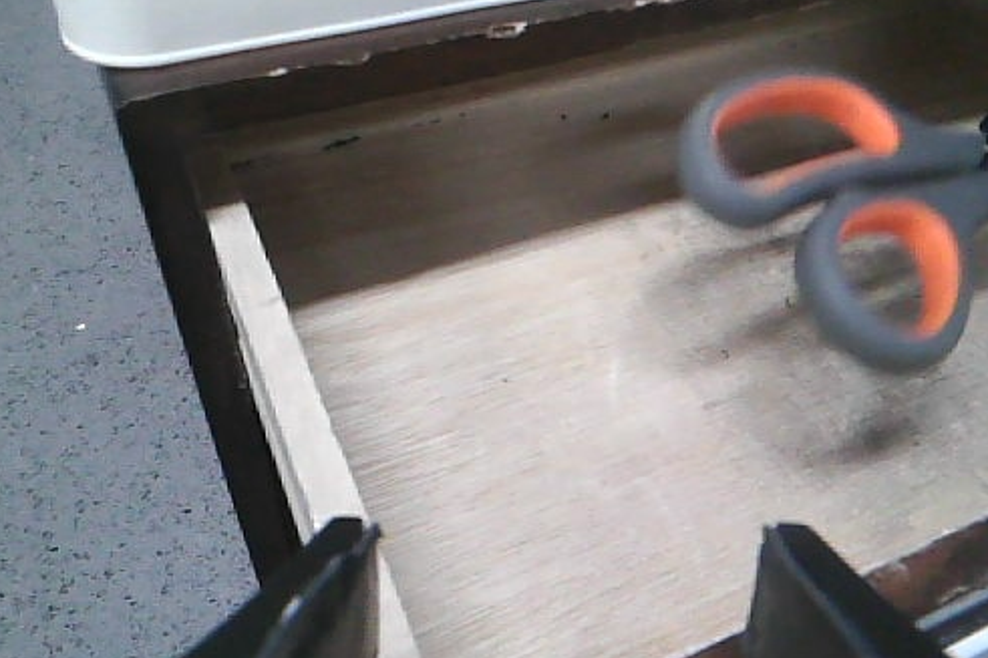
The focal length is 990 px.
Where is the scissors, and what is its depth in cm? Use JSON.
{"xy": [918, 182], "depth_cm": 25.4}
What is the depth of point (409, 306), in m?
0.274
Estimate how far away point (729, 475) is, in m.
0.247
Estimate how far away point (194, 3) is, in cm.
19.5
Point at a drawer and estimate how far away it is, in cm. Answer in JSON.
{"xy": [516, 359], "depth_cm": 26.6}
